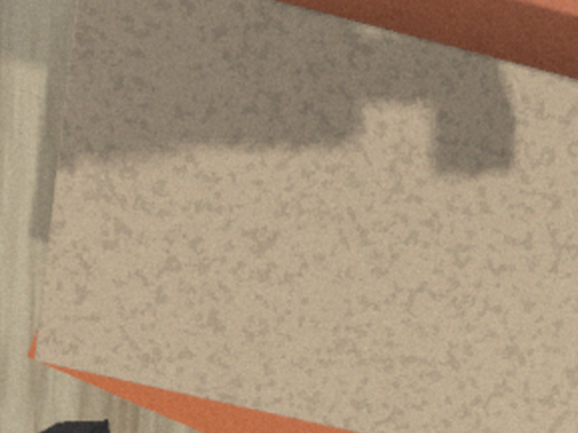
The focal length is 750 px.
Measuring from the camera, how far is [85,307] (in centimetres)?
23.1

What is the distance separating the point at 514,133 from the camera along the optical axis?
0.646ft

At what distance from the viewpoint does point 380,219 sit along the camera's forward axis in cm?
20.9

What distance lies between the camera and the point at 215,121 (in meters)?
0.211

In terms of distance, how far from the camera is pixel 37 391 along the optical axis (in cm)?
33.4

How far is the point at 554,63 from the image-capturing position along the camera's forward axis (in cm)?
26.4

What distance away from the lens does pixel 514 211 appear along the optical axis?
202mm
